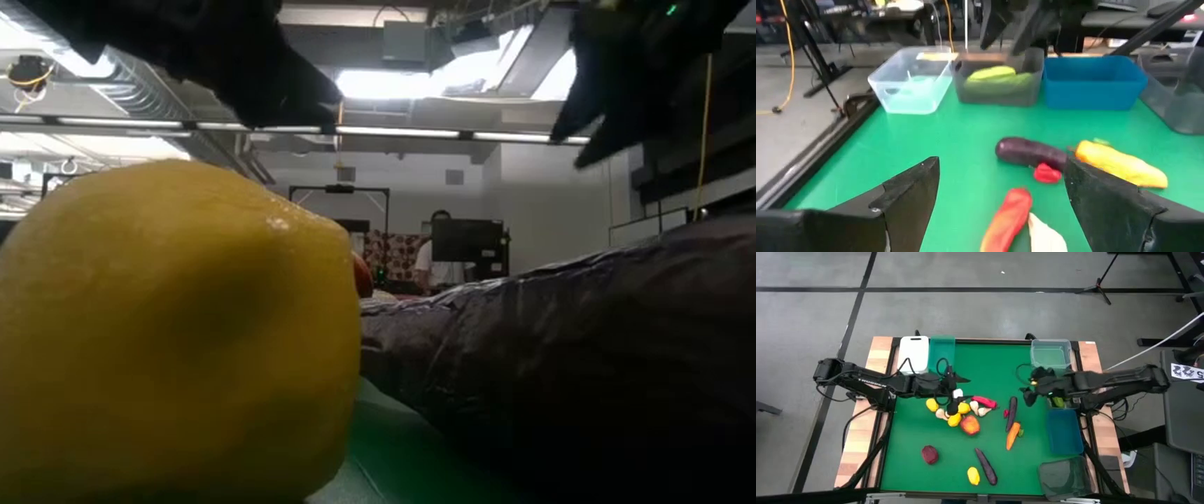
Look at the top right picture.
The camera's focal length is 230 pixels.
(1) Which one is less far from the gripper tips: the dark grey basket @ x=1000, y=89 or the chili @ x=1009, y=215?
Solution: The chili
(2) Horizontal alignment with the garlic bulb @ x=1046, y=235 requires moving which way, left or right?
Solution: Right
(3) What's the vertical misalignment between the gripper heading and the garlic bulb @ x=1046, y=235, seen in the wrist cam?
Solution: 13.7 centimeters down
(4) How much approach distance remains between the fingertips and the garlic bulb @ x=1046, y=235?
Solution: 9.3 centimeters
